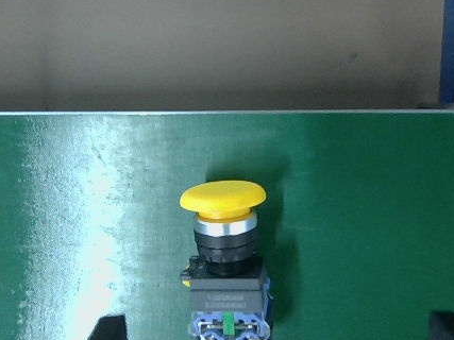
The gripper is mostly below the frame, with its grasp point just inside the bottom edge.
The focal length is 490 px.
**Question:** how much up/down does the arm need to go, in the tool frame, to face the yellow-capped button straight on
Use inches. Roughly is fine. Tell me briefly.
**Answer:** Moving 1 inch up aligns it.

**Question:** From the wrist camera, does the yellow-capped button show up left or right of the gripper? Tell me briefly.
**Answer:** Left, judging by the image.

